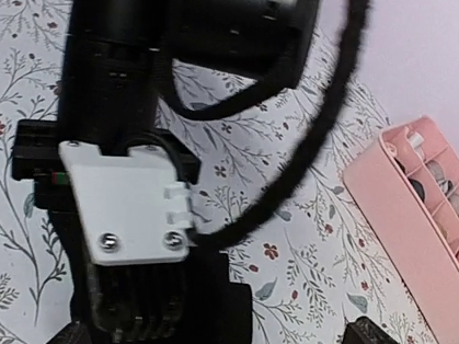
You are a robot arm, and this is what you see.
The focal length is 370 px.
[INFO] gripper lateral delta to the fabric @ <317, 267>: Right: 0.105 metres.
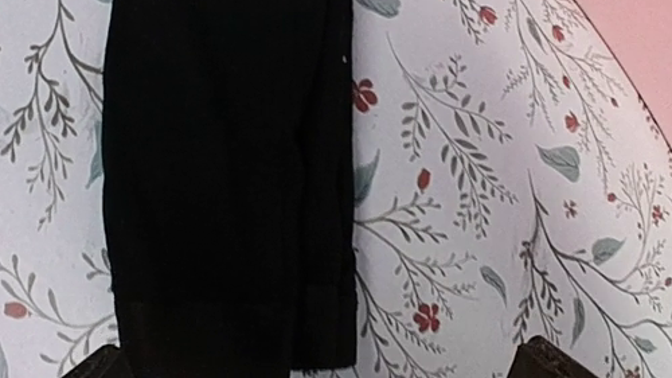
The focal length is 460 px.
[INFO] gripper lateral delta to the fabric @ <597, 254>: Right: 0.157 metres.
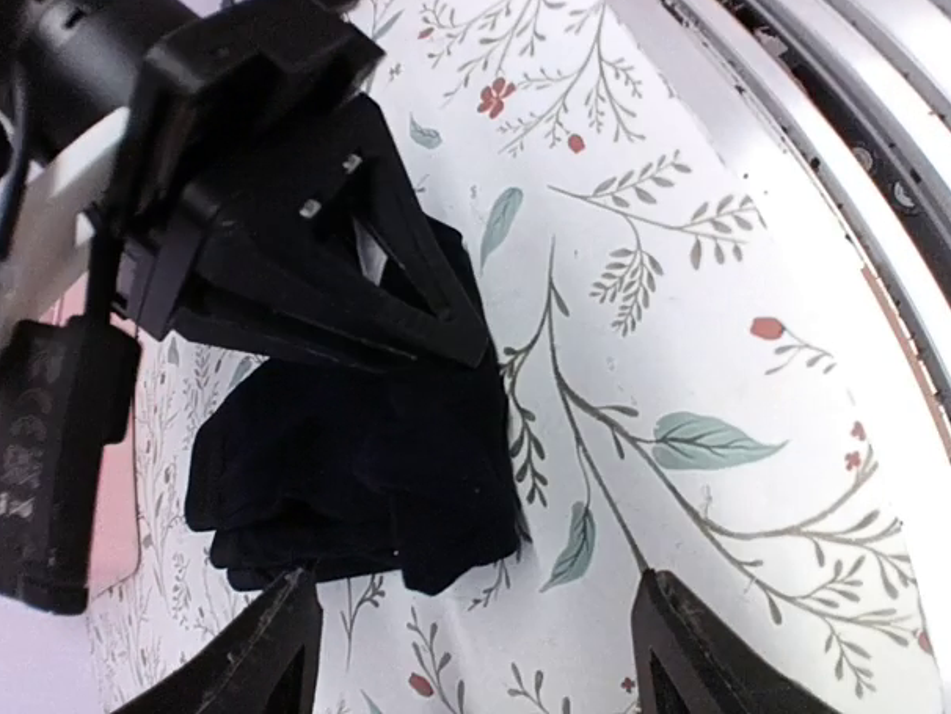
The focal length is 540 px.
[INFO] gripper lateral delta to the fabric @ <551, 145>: Right: 0.025 metres.
